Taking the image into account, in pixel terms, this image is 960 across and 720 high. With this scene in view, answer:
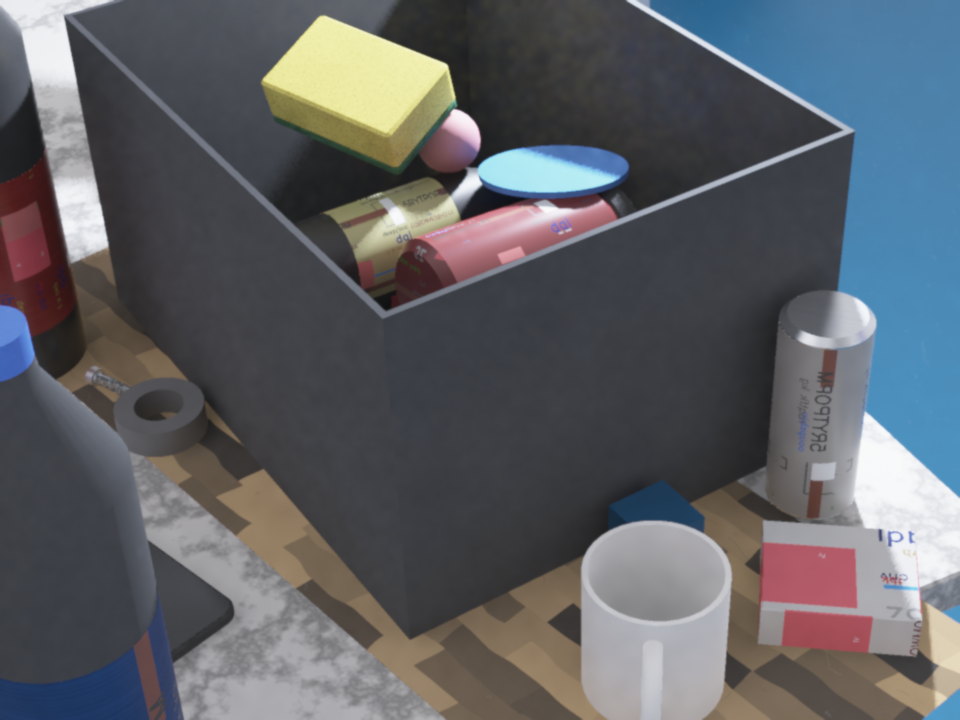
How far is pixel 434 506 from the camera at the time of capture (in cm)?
93.1

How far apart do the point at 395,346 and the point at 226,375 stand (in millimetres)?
263

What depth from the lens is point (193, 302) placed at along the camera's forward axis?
1.096 metres

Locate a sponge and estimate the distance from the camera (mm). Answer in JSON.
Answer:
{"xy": [360, 94], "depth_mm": 1069}

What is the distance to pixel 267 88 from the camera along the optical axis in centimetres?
108.8

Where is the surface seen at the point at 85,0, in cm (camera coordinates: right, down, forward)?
(-36.5, -33.3, 163.4)

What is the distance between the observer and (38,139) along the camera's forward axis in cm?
109.6

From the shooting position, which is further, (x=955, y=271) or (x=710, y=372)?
(x=955, y=271)

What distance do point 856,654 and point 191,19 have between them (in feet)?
1.927

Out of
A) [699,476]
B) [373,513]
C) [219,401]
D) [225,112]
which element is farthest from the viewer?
[225,112]

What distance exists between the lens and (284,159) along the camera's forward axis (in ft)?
4.137

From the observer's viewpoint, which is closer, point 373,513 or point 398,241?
point 373,513

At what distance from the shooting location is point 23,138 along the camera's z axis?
1078 millimetres

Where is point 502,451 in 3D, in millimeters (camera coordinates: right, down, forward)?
(12, 49, 939)

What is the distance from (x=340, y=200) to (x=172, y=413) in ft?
0.803

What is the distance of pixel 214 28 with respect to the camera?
1.175 metres

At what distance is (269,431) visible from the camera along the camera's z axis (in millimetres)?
1058

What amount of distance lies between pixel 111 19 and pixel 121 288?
196mm
